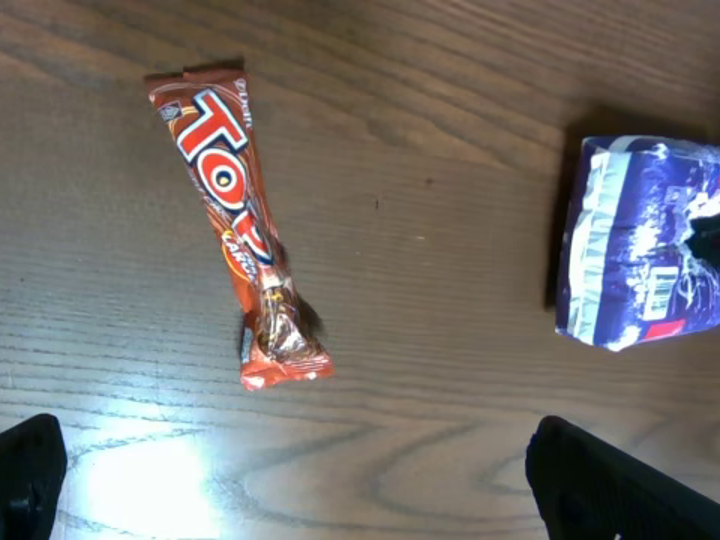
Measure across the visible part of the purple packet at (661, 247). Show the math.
True size ~ 12.6 cm
Endpoints: (652, 339), (672, 140)
Size in pixels = sqrt((672 - 652)**2 + (339 - 140)**2) = 200 px
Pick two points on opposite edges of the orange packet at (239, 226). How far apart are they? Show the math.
True size ~ 17.1 cm
Endpoints: (193, 70), (285, 380)
Size in pixels = sqrt((285 - 193)**2 + (380 - 70)**2) = 323 px
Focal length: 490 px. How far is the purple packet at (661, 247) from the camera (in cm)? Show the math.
Distance = focal length * true size / size in pixels = 490 * 12.6 / 200 = 30.9 cm
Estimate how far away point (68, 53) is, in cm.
23.4
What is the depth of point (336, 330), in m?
0.30
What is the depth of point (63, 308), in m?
0.25
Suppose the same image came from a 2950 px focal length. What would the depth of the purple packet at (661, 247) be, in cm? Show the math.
Distance = focal length * true size / size in pixels = 2950 * 12.6 / 200 = 185.8 cm
